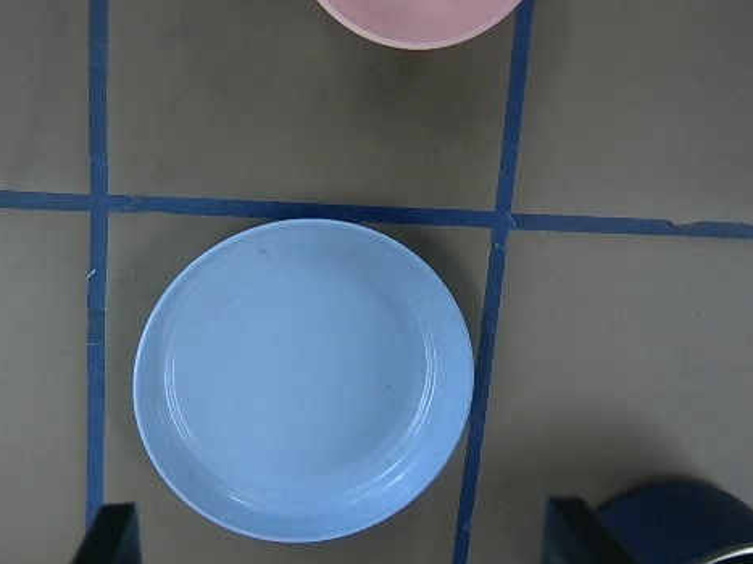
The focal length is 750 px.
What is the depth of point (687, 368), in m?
0.483
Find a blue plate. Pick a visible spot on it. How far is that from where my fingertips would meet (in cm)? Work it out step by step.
Where the fingertips would meet: at (337, 526), depth: about 16.0 cm
Blue plate: at (302, 392), depth: about 46.3 cm
Forward = object depth - fingertip depth = 46.3 - 16.0 = 30.3 cm
Right of the fingertips: about 0.1 cm
Down from the fingertips: about 2.6 cm
Straight-line distance = sqrt(forward^2 + right^2 + down^2) = sqrt(30.3^2 + 0.1^2 + 2.6^2) = 30.4 cm
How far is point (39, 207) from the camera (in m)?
0.431
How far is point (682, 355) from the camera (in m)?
0.481
